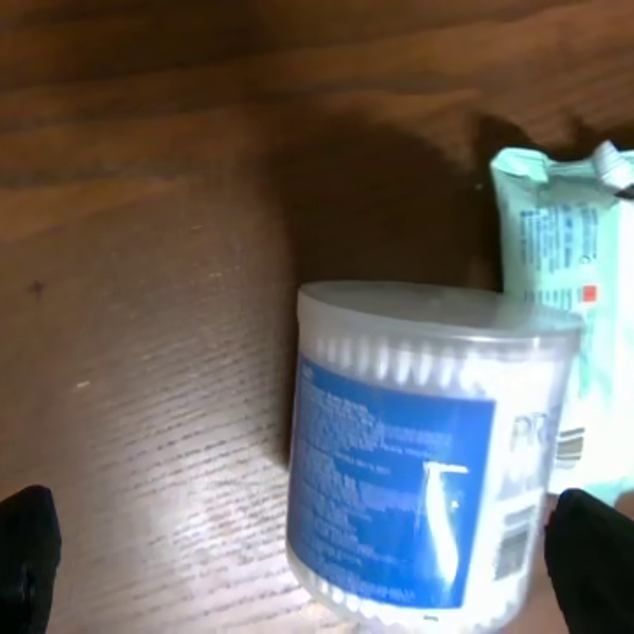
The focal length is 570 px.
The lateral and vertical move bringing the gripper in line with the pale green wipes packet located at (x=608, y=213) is 10 cm right and 2 cm up.
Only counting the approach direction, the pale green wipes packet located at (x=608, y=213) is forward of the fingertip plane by 11 cm.
